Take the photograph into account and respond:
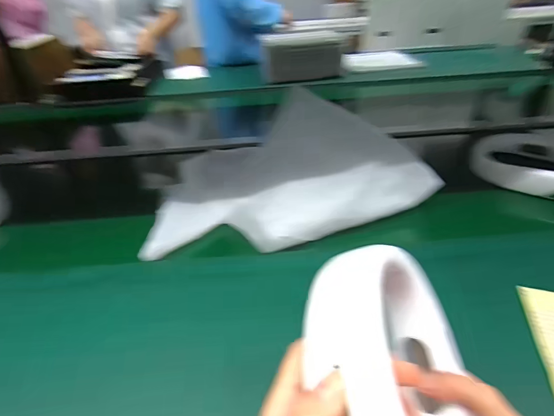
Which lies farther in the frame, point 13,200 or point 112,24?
point 13,200

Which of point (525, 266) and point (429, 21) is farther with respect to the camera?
point (429, 21)

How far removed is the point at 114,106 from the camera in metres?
1.329

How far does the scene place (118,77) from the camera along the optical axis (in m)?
1.218

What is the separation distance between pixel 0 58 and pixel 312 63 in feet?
3.899

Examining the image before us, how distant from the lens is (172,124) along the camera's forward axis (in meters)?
2.003

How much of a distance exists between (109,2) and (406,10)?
141.0 centimetres

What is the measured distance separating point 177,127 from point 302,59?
1091mm

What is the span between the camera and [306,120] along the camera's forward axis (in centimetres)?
59.0

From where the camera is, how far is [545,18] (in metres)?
1.287

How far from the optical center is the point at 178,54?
2.007 meters

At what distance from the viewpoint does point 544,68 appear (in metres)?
1.245

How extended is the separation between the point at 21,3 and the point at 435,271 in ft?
7.083

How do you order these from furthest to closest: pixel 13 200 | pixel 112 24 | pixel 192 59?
pixel 192 59
pixel 13 200
pixel 112 24

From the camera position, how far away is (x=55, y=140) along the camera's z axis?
1621 mm

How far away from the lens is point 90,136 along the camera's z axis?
1.735 m

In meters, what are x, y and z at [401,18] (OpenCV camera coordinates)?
(0.623, -0.947, 1.574)

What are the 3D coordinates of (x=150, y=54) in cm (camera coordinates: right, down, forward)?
(-61.0, -74.1, 151.0)

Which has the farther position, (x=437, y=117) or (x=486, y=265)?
(x=437, y=117)

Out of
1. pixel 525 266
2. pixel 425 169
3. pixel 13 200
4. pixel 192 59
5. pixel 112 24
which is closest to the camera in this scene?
pixel 425 169

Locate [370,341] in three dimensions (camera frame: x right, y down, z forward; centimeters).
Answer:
(5.0, 7.1, 16.6)

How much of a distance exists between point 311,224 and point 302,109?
21.8 cm

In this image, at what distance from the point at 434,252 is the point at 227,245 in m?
0.554
